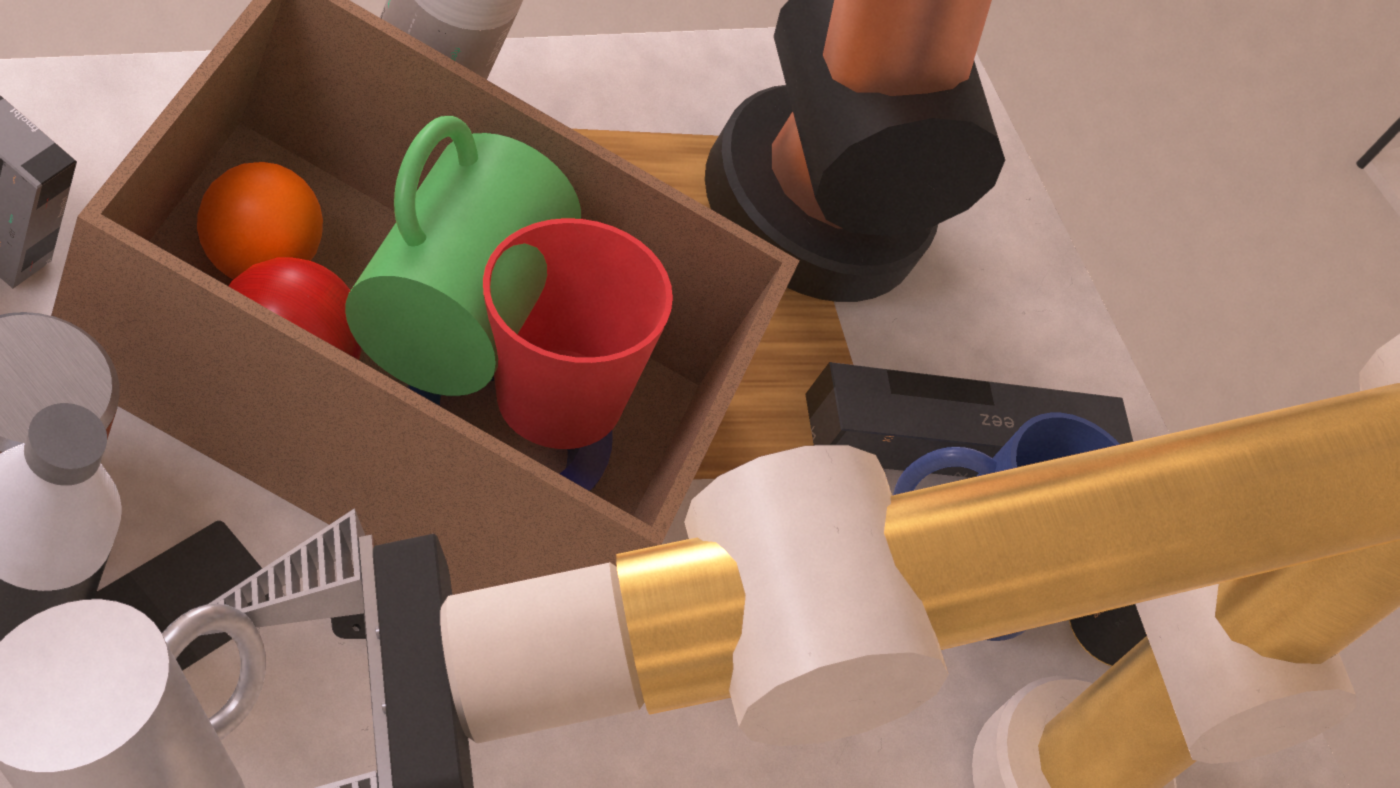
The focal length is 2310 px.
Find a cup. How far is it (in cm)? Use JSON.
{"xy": [578, 318], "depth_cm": 115.7}
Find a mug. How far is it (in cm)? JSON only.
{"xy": [449, 255], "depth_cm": 108.6}
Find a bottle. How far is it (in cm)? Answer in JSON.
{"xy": [54, 514], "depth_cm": 91.2}
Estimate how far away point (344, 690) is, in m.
1.087
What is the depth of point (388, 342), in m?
1.116
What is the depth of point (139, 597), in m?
1.073
